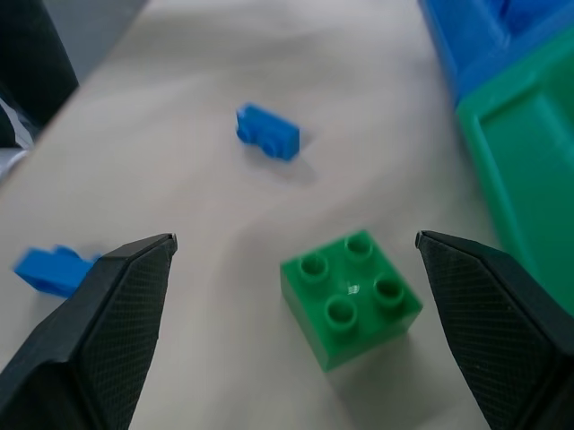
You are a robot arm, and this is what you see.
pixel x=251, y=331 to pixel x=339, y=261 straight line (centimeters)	4
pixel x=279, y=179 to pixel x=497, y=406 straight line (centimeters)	11
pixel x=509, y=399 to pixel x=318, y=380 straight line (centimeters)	5
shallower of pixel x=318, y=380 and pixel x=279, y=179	pixel x=318, y=380
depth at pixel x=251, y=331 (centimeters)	11
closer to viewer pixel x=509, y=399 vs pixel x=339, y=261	pixel x=509, y=399
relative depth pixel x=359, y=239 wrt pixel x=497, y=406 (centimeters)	4
